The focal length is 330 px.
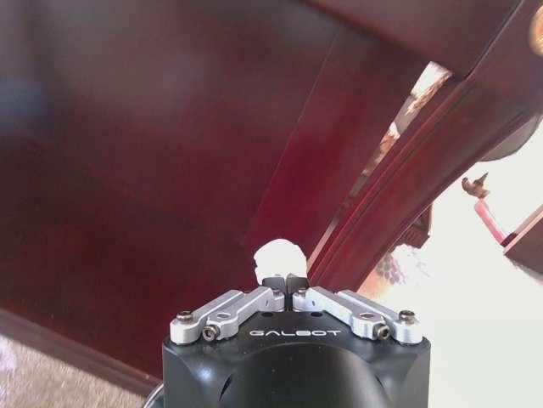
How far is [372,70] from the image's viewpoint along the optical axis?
2.168 ft

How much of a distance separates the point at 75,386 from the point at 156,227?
38.4cm

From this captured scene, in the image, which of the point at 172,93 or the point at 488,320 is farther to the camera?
the point at 488,320

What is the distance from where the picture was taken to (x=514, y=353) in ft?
4.100

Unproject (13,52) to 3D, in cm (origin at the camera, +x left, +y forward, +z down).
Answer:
(59.0, 76.4, -35.9)

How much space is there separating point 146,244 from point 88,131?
0.329 meters

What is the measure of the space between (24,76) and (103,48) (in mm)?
243

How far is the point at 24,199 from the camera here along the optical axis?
0.780 metres

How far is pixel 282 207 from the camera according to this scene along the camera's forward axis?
84.1cm

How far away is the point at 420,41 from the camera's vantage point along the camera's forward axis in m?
0.271

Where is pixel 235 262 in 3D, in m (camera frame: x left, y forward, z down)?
(0.086, 0.879, 0.146)

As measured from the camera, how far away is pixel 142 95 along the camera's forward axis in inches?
30.46

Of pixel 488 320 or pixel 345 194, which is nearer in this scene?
pixel 345 194

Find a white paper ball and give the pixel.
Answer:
(278,255)

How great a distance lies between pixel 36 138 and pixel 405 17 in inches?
37.50

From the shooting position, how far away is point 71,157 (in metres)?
0.885

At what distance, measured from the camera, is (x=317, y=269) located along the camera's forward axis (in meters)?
0.460

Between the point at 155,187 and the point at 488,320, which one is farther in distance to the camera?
the point at 488,320
